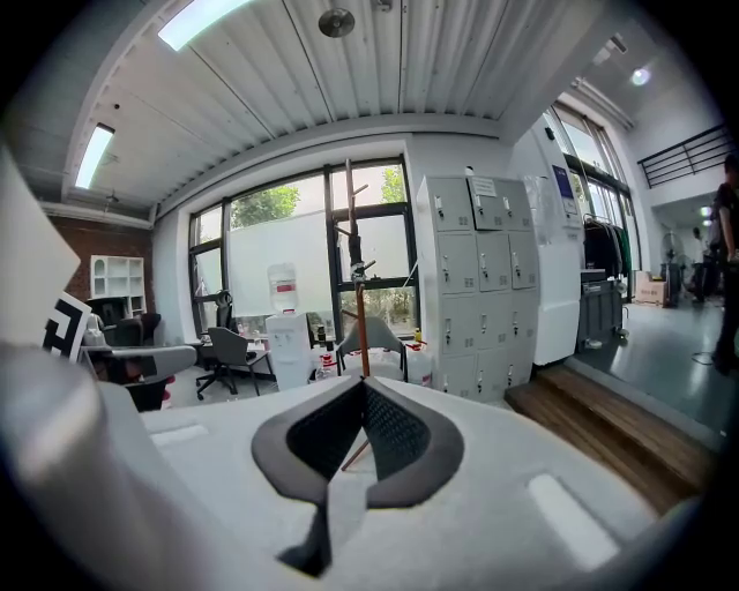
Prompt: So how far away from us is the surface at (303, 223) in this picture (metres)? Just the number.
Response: 2.01

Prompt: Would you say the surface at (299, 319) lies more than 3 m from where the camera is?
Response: Nope.

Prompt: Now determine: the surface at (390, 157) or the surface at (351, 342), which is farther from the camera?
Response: surface at (390, 157)

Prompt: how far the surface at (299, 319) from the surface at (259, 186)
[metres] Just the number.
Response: 2.02

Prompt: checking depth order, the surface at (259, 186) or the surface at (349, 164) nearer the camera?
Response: surface at (349, 164)

